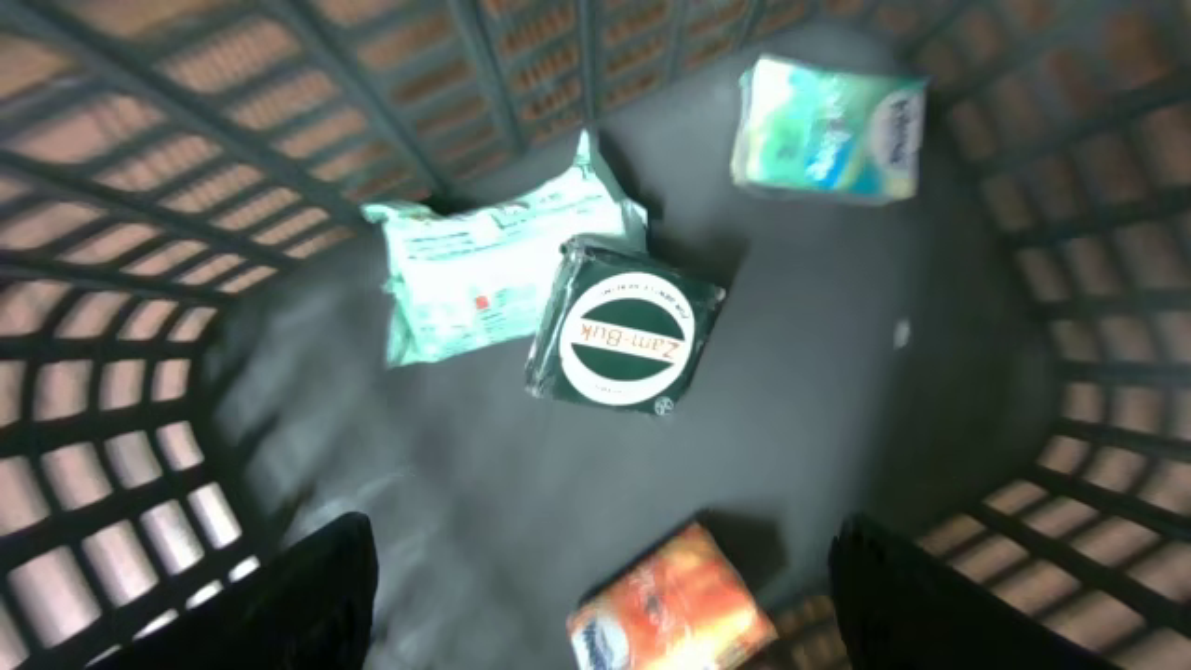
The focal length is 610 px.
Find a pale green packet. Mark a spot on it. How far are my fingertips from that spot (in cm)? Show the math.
Where the fingertips would meet: at (594, 550), depth ≈ 9.5 cm
Pale green packet: at (473, 261), depth ≈ 23.3 cm
Ahead = object depth - fingertip depth = 23.3 - 9.5 = 13.8 cm
Right of the fingertips ≈ -4.8 cm
Down from the fingertips ≈ -6.3 cm
Total distance = √(ahead² + right² + down²) = √(13.8² + (-4.8)² + (-6.3)²) = 15.9 cm
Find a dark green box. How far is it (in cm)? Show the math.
Location: (629, 309)
Edge pixels: (546, 311), (696, 360)
Size in pixels = √((696 - 546)² + (360 - 311)²) = 158 px
True size ≈ 6.4 cm
Depth = focal length · true size / size in pixels = 610 · 6.4 / 158 = 24.7 cm
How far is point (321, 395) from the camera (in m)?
0.268
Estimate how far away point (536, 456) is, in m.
0.272
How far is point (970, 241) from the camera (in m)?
0.275
